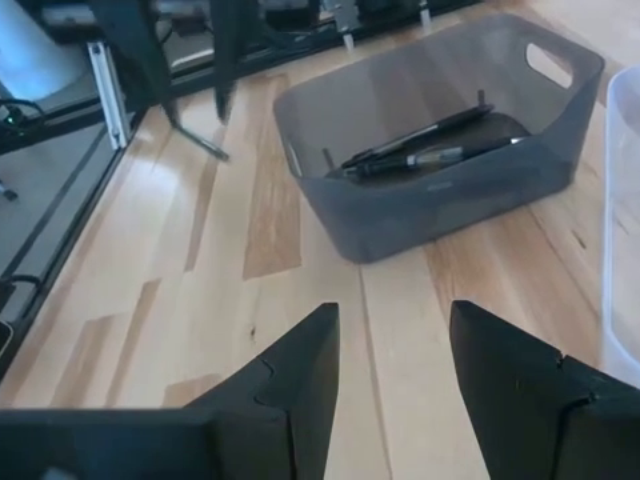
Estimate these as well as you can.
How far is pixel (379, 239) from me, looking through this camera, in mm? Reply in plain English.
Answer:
The distance from the camera to pixel (379, 239) is 280 millimeters.
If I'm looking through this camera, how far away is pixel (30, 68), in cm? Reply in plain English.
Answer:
Measured from the camera, pixel (30, 68) is 357.4 centimeters away.
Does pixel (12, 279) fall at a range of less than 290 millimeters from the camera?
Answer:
No.
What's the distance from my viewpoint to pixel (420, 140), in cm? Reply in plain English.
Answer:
In this image, the depth of pixel (420, 140) is roughly 37.6 centimeters.
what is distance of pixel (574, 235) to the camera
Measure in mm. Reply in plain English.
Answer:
Measured from the camera, pixel (574, 235) is 259 millimeters away.
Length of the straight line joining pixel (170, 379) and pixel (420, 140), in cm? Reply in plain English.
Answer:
The distance from pixel (170, 379) to pixel (420, 140) is 27.2 centimeters.
